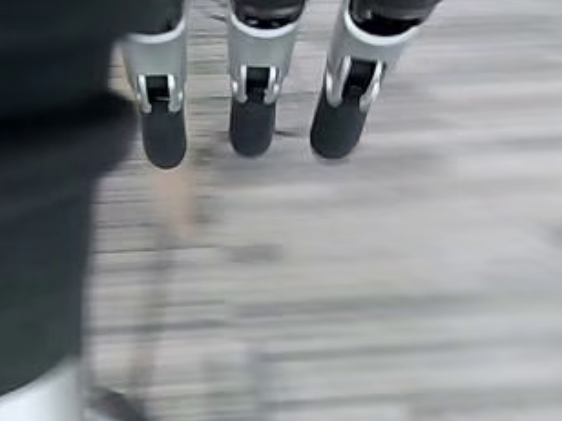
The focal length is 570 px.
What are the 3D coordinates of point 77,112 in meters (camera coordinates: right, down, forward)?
(-0.023, -0.011, 0.062)

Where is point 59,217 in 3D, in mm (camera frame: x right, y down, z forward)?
(-27, 1, 68)

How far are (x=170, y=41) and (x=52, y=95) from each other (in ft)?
0.315

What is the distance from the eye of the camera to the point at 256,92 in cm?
19.3

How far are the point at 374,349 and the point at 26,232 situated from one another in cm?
68.5

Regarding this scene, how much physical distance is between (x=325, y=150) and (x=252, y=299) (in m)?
0.481

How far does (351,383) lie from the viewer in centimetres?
69.0

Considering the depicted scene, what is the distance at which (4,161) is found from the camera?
0.056 metres

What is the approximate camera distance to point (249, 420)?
2.114 feet

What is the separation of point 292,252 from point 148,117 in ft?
1.935

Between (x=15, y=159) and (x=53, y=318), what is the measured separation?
30mm

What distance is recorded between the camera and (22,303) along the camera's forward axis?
7.2 cm

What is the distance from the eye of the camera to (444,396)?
0.704 metres

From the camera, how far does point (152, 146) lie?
181 millimetres

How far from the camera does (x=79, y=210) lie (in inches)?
2.79

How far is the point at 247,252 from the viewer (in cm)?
73.6

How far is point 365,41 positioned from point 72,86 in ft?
0.315

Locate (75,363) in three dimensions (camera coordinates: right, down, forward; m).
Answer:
(-0.035, 0.026, 0.092)
